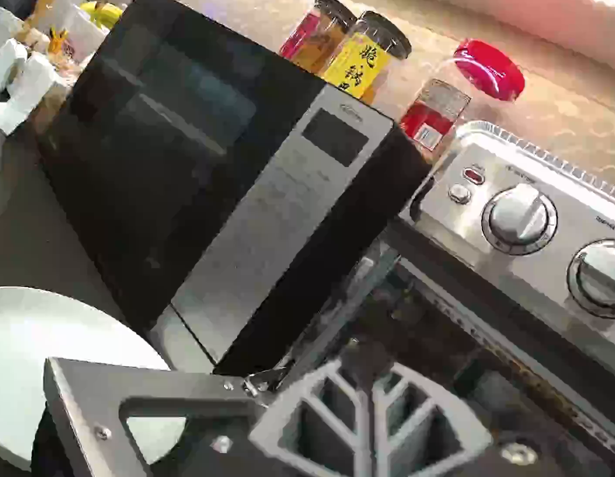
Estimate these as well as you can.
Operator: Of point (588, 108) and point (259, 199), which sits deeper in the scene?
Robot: Point (588, 108).
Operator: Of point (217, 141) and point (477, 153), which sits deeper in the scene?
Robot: Point (217, 141).
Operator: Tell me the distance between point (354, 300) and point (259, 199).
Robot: 4.8 inches.
